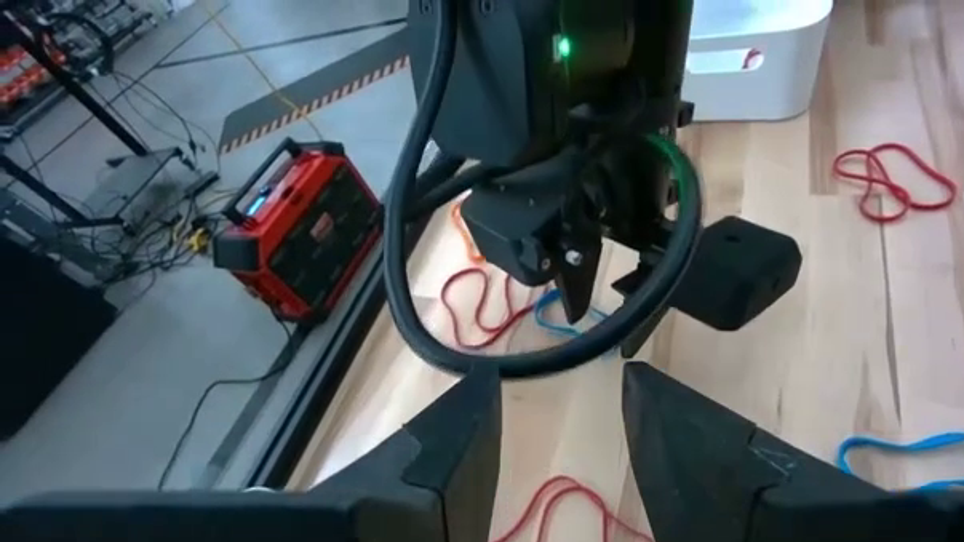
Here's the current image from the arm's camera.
Q1. Where does the white basket near 755,37 sit, left or right, with respect to the gripper?
1) left 2) right
A1. 2)

Q2. From the fingertips, how far forward (along the gripper axis) is the white basket near 755,37?
1) 15 cm 2) 32 cm 3) 7 cm
A2. 2)

Q3. Going by the picture from the wrist, should the gripper shift up or shift down to point at the white basket near 755,37?
1) down 2) up
A3. 2)

